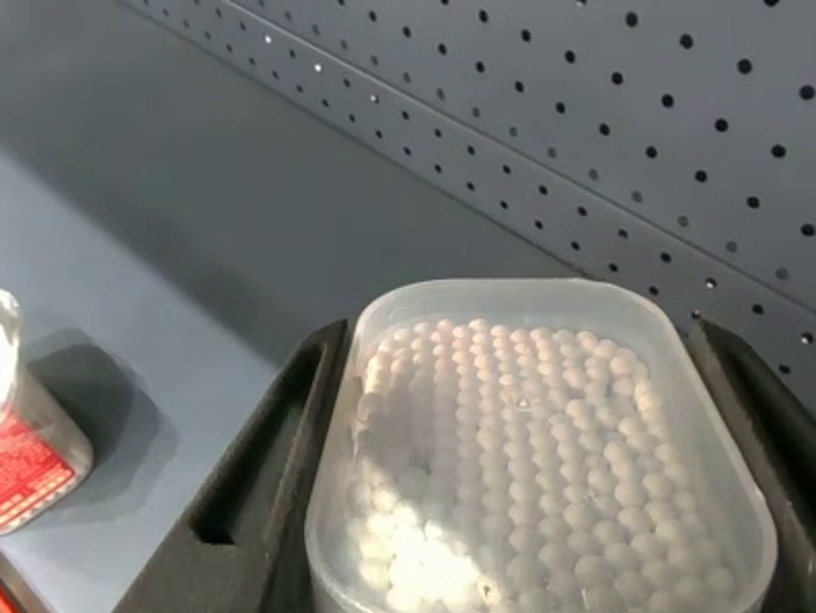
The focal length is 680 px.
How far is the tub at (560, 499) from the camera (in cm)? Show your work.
Actual size ≈ 6.5 cm
Edges: (311, 499), (765, 499)
Size in the image = 765 − 311 = 454 px
Depth = focal length × actual size / size in the image = 680 × 6.5 / 454 = 9.7 cm
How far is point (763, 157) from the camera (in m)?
0.284
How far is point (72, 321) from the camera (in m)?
0.354
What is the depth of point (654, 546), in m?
0.098
